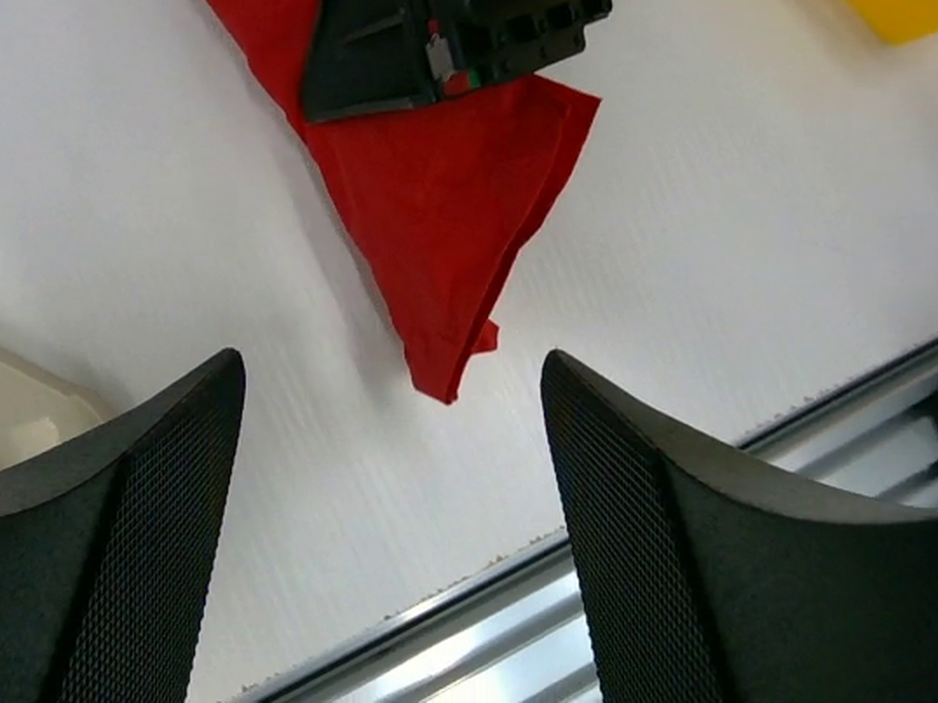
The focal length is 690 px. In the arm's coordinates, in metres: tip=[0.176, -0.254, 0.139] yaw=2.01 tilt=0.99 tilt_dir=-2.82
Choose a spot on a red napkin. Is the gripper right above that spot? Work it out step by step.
Red napkin: pixel (441, 189)
Going straight down, the gripper lands at: (338, 367)
Offset right in the picture ≈ 0.026 m
Offset up in the picture ≈ 0.056 m
Picture right, in the arm's axes = (cos(yaw), sin(yaw)) = (cos(2.01), sin(2.01)) = (-0.425, 0.905)
Picture up, in the arm's axes = (-sin(yaw), cos(yaw)) = (-0.905, -0.425)
Move = offset right × picture right + offset up × picture up = 0.026 × (-0.425, 0.905) + 0.056 × (-0.905, -0.425) = (-0.062, 0.000) m
Goal = tip + move = (0.176, -0.254) + (-0.062, 0.000) = (0.114, -0.254) m
Distance to move = √((-0.062)² + 0.000²) = 0.062 m
Lined up (within 0.02 m)? 0.062 ≥ 0.02, so no
